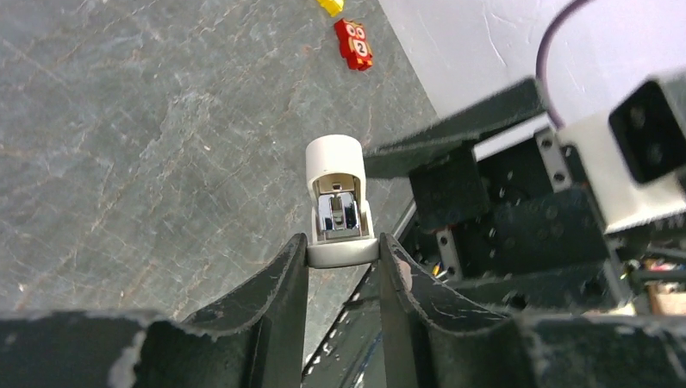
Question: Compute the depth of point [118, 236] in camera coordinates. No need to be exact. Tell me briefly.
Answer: About 28 cm.

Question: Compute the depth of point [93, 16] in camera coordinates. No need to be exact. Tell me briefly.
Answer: About 30 cm.

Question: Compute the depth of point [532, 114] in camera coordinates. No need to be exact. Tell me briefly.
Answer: About 19 cm.

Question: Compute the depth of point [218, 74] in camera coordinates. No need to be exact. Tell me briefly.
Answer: About 37 cm.

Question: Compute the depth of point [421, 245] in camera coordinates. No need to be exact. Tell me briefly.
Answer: About 53 cm.

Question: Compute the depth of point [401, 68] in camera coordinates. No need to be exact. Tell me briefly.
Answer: About 65 cm.

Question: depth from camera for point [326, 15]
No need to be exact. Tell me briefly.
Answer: Somewhere near 53 cm.

